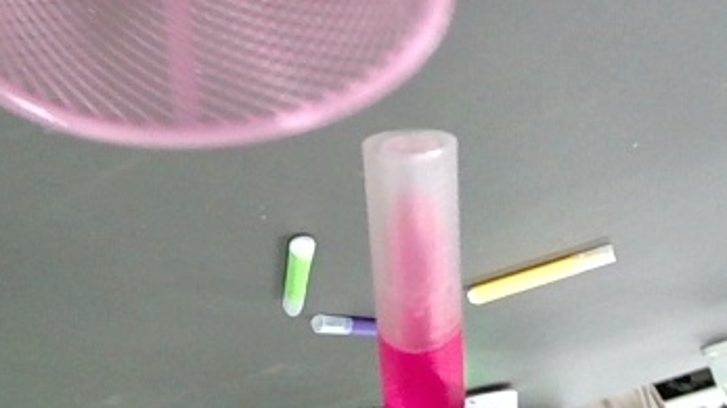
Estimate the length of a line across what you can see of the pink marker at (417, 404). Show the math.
True size: about 1.4 cm
Edge pixels: (383, 406), (460, 403)
Size in the image = sqrt((460 - 383)^2 + (406 - 403)^2) = 77 px
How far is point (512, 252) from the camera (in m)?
0.65
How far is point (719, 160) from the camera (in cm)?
55.8
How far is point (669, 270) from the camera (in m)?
0.84
